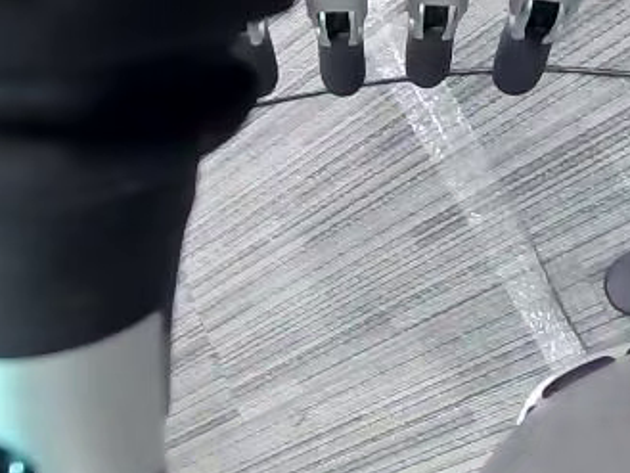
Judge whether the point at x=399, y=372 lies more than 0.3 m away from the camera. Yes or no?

yes

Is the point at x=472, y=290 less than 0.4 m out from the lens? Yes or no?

no

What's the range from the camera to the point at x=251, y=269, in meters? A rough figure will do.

The point at x=251, y=269 sits about 0.75 m away.

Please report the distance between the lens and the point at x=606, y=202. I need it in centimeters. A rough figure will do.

About 55 cm.

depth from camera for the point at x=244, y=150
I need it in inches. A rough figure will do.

It's roughly 29 in from the lens.

